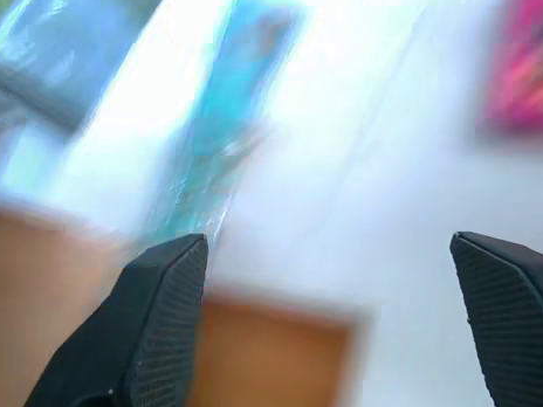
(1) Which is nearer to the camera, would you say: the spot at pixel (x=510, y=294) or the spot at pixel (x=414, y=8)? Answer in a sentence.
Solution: Checking the spot at pixel (x=510, y=294) against the spot at pixel (x=414, y=8), the one with less depth is the spot at pixel (x=510, y=294).
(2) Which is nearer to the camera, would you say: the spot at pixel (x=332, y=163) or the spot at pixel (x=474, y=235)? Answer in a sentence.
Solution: Checking the spot at pixel (x=332, y=163) against the spot at pixel (x=474, y=235), the one with less depth is the spot at pixel (x=474, y=235).
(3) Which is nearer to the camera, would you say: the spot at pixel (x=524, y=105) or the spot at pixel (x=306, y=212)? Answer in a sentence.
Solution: Checking the spot at pixel (x=524, y=105) against the spot at pixel (x=306, y=212), the one with less depth is the spot at pixel (x=524, y=105).
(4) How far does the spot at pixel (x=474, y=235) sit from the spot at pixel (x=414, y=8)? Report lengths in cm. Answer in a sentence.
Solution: The direct distance between the spot at pixel (x=414, y=8) and the spot at pixel (x=474, y=235) works out to 36.7 cm.
